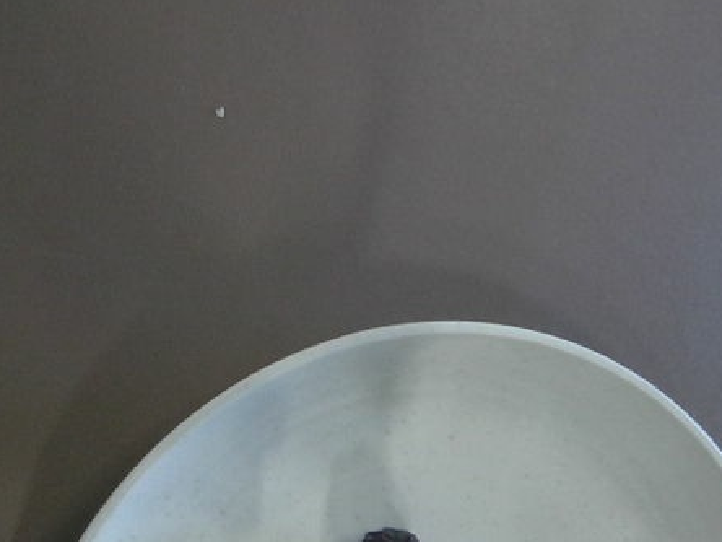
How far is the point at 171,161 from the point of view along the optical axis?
0.662ft

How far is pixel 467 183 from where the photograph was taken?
21.9 centimetres

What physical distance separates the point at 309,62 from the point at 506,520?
14.0 centimetres

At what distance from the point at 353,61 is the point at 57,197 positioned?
0.087 m

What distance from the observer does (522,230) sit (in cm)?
22.2

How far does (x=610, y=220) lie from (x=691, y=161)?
0.034 meters

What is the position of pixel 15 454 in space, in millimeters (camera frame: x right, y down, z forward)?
(-87, 46, 193)

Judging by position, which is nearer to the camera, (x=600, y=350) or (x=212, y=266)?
(x=212, y=266)

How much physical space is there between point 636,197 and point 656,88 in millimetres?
34

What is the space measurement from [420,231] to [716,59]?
0.365ft

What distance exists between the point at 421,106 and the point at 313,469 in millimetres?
106

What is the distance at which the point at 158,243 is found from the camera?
20.1 centimetres

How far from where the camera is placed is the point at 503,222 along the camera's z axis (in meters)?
0.221

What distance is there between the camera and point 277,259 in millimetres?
207

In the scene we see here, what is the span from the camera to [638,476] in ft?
0.717

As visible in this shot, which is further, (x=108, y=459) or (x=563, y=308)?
(x=563, y=308)

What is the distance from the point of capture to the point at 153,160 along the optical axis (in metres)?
0.201

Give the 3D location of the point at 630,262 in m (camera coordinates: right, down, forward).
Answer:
(0.082, -0.002, 0.228)

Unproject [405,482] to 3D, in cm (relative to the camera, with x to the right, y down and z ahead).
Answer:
(1.2, 5.9, 21.0)

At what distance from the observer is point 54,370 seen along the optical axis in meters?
0.195
